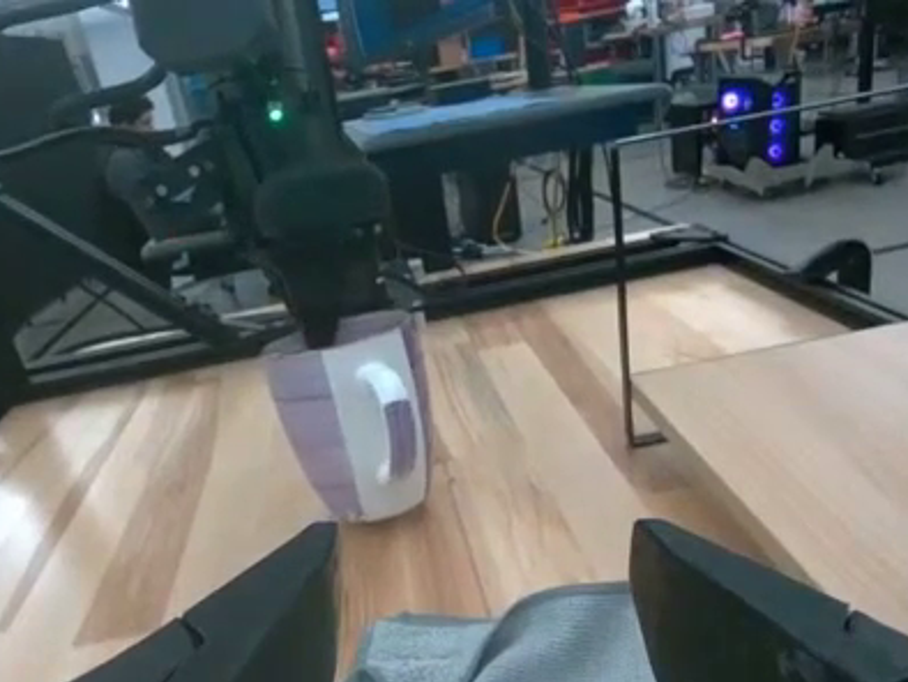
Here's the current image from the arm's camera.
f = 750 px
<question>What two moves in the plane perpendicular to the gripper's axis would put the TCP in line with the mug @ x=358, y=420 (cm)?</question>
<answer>4.1cm left, 7.9cm down</answer>
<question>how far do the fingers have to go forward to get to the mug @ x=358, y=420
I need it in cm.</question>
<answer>26.3cm</answer>
